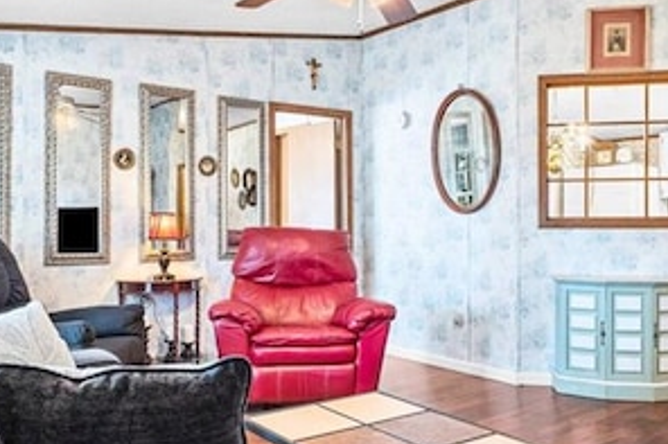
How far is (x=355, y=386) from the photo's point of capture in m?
3.72

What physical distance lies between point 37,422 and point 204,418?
0.25 metres

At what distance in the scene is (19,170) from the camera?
4656 mm

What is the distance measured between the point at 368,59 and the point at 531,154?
1816mm

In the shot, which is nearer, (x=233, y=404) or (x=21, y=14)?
(x=233, y=404)

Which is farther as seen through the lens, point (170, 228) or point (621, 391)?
point (170, 228)

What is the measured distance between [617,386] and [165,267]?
3065 mm

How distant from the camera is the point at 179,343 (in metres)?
4.92

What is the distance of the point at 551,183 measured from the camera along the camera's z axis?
448cm

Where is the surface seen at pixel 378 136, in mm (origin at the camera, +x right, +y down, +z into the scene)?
(357, -701, 5572)

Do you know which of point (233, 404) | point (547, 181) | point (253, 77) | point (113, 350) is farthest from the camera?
point (253, 77)

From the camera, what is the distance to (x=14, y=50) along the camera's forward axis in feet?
15.4

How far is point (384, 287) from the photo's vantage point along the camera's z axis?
5.48 meters

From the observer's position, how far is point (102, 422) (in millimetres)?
1025

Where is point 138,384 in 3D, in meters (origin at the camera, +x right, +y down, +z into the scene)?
(-0.31, 0.26, 1.06)

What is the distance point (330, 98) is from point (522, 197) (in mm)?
1944

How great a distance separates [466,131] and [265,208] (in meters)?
1.70

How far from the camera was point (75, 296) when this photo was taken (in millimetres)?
4799

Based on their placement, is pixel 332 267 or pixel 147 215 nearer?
pixel 332 267

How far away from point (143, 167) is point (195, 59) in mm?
928

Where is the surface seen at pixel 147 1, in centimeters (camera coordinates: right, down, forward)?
(-120, -142, 436)

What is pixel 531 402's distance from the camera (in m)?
3.90

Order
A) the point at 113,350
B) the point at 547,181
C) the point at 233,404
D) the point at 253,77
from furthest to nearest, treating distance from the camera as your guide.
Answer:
the point at 253,77
the point at 547,181
the point at 113,350
the point at 233,404
